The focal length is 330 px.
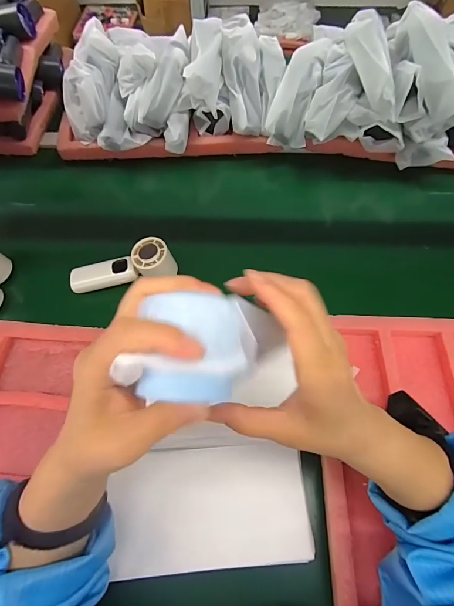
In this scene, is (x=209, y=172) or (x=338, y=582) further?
(x=209, y=172)

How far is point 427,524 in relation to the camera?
258mm

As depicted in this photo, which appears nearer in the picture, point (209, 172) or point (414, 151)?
point (414, 151)

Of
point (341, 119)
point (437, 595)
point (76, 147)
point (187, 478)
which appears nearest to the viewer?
point (437, 595)

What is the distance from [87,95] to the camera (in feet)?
1.84

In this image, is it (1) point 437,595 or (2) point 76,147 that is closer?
(1) point 437,595

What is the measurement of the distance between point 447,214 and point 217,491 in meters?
0.66

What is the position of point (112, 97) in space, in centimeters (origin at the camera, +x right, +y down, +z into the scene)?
(-21.2, -38.3, 61.5)

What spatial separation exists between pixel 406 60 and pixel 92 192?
68.4cm

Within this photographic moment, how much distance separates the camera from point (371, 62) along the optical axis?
0.52 m

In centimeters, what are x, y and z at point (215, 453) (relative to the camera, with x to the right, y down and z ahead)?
(-1.5, 19.4, 43.2)

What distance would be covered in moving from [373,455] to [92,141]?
0.67 metres

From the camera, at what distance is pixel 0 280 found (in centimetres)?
50.4

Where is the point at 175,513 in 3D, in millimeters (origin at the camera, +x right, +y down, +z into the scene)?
(-61, 248, 394)

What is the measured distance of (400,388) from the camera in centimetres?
40.7

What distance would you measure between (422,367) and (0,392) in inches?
21.49

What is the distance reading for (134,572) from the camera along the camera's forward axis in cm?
35.6

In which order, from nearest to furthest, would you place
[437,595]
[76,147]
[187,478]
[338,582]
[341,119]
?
1. [437,595]
2. [338,582]
3. [187,478]
4. [341,119]
5. [76,147]

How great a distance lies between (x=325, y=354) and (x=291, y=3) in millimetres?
2587

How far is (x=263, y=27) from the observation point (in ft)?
6.63

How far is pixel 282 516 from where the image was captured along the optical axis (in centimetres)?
40.2

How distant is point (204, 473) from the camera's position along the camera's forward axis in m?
0.42

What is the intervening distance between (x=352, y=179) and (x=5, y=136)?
69.5 cm
